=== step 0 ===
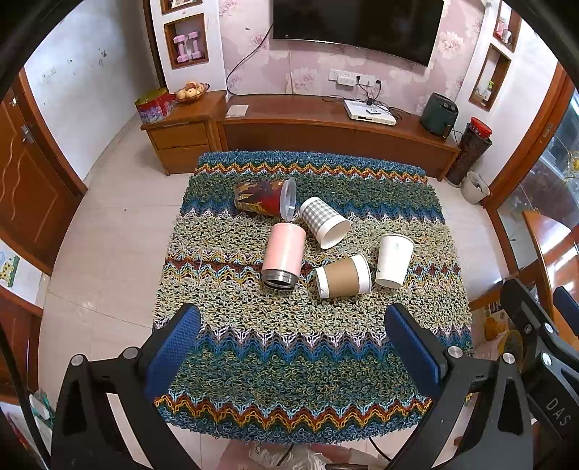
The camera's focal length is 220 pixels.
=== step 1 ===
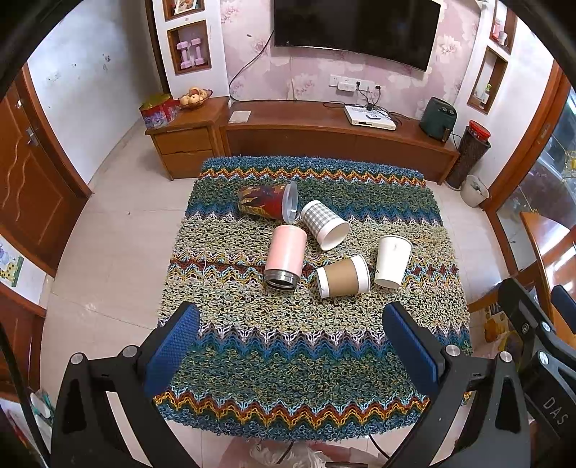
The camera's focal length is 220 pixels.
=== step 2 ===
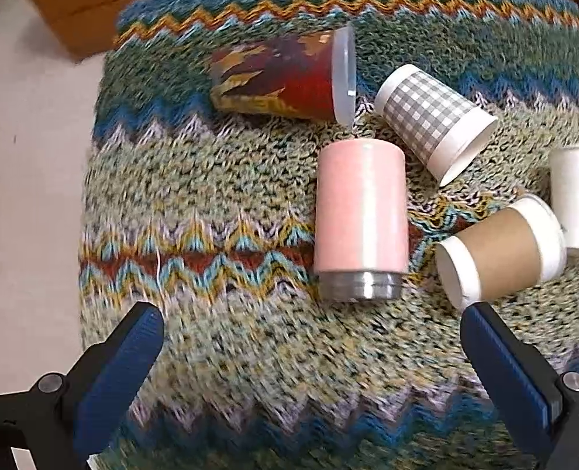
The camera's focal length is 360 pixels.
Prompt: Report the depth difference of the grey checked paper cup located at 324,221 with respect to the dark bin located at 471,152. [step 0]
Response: -0.817 m

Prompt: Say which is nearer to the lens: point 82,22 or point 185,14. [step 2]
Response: point 185,14

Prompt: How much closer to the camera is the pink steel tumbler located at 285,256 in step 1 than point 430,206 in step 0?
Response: 0.129 m

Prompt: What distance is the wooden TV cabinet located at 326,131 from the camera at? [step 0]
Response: 1.255 m

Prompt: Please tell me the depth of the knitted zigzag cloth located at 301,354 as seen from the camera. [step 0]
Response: 0.341 m

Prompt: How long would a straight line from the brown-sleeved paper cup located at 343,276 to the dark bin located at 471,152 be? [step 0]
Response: 1.760 m

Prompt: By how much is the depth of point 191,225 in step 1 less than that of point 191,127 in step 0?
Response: 0.631 m

